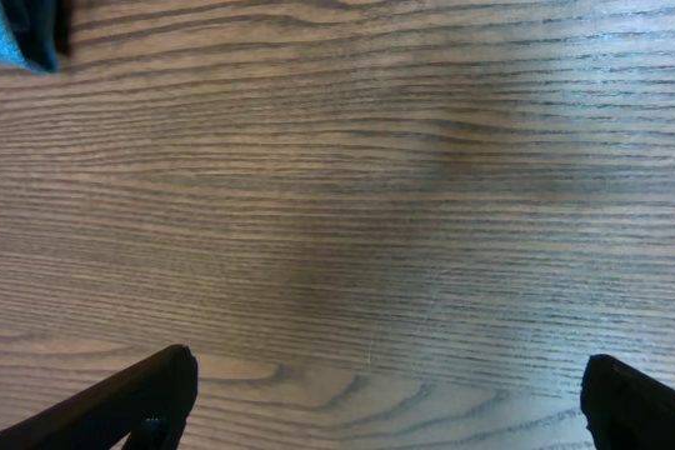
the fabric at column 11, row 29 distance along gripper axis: 9.4 centimeters
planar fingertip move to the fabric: 13.9 centimeters to the left; 7.2 centimeters up
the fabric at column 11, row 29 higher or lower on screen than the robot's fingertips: higher
